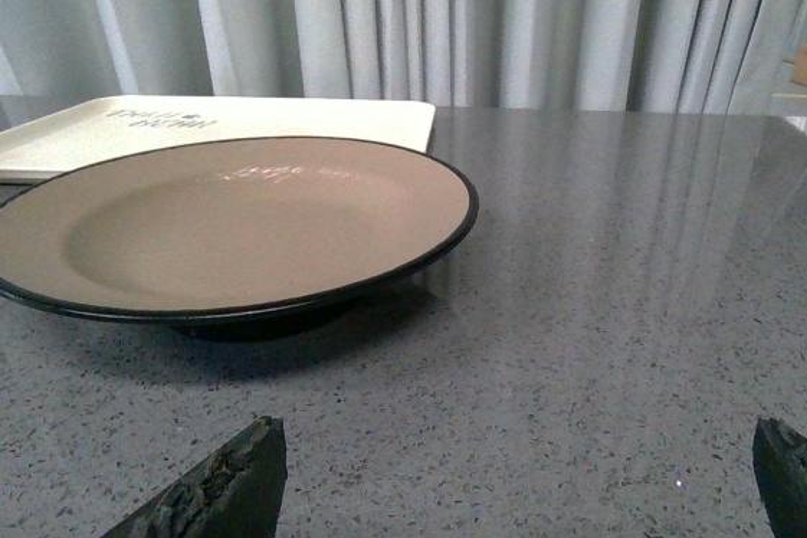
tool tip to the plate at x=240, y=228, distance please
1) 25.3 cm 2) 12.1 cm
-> 1
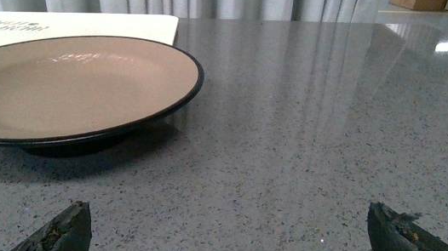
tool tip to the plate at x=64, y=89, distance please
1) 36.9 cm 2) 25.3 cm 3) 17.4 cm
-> 2
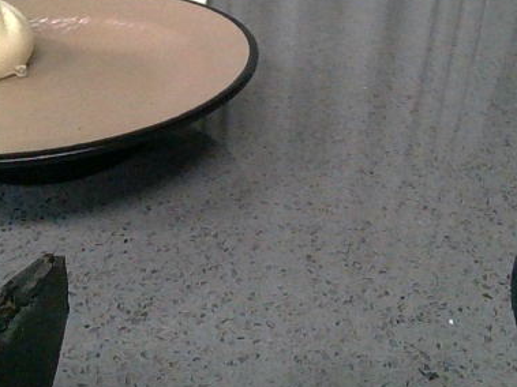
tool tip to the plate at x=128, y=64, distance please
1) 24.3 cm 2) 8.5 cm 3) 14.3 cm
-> 1
